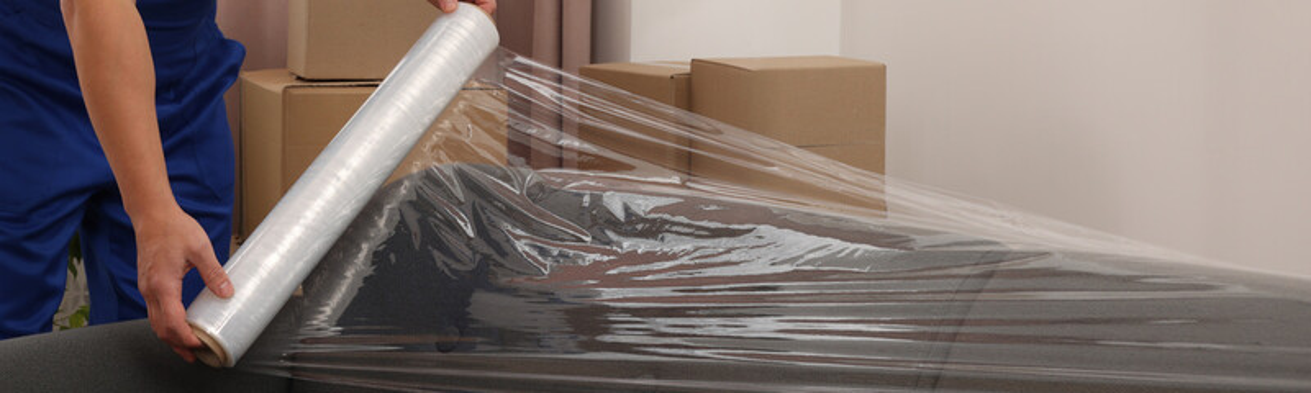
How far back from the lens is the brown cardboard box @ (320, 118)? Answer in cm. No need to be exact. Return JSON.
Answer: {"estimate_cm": 466}
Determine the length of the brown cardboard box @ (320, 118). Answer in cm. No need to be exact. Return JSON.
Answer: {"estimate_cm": 65}
